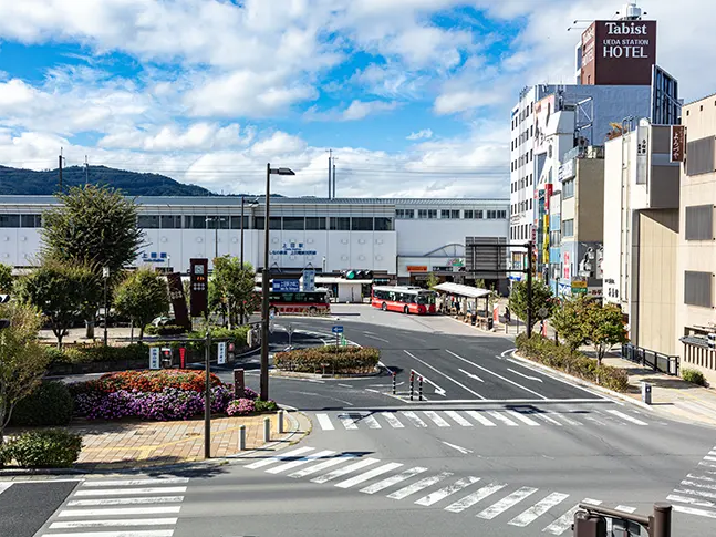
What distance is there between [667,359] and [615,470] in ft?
72.7

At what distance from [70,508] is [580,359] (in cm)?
2874

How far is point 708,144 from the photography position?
36540 millimetres

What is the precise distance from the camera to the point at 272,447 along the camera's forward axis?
22.9m

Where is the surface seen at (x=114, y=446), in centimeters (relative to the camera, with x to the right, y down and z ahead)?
(-806, 591, 2304)

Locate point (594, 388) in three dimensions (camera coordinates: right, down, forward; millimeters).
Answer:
(12251, 6185, 35379)

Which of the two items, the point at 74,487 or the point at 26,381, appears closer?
the point at 74,487

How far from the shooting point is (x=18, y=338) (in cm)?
2115

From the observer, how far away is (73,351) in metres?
40.2

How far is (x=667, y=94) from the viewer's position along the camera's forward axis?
2221 inches

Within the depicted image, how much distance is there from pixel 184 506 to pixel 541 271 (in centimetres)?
6722

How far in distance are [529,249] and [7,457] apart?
34.7 meters

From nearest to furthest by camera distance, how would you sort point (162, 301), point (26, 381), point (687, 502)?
1. point (687, 502)
2. point (26, 381)
3. point (162, 301)

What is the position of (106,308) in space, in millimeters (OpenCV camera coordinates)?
(-15846, 2517, 43882)

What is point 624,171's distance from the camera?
4749 centimetres

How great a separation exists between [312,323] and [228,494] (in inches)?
2006

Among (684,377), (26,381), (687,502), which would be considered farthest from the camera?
(684,377)

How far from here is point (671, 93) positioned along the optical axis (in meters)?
58.3

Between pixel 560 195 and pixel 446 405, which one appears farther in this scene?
pixel 560 195

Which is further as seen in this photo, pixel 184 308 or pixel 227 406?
pixel 184 308

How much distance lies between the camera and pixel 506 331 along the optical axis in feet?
206

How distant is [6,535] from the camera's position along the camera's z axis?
1506 centimetres

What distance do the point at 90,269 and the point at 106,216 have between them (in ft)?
27.4
